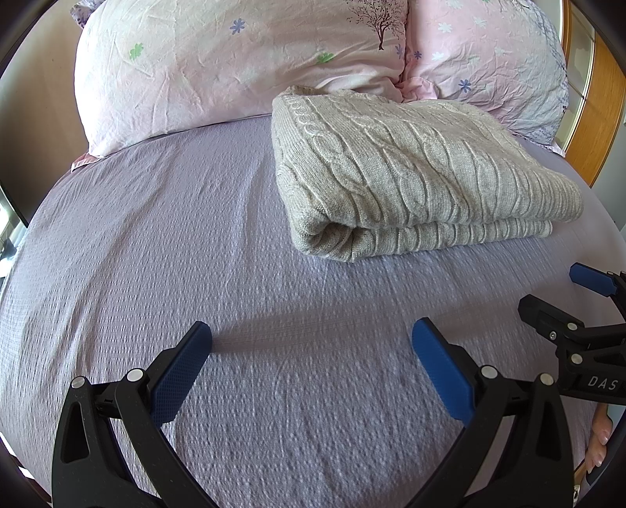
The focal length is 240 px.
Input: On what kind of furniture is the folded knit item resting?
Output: A bed
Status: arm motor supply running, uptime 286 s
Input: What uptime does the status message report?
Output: 286 s
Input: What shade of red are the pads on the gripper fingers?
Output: They're blue, not red.
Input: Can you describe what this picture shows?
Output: Black gripper jaws with blue pads are held over a bed that has a folded cable-knit item and patterned pillows on it.
Input: Work out how far the surface at x=420, y=98 is from the camera's viewpoint.
Output: ~0.285 m
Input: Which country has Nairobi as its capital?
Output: Nairobi is the capital of Kenya.
